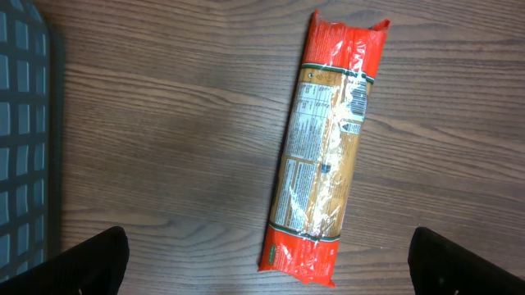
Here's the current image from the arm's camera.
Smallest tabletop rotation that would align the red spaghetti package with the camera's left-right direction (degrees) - 79°
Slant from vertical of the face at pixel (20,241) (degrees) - 11°
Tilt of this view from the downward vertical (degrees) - 6°
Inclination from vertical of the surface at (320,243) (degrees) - 82°
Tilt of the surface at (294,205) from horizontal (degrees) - 19°
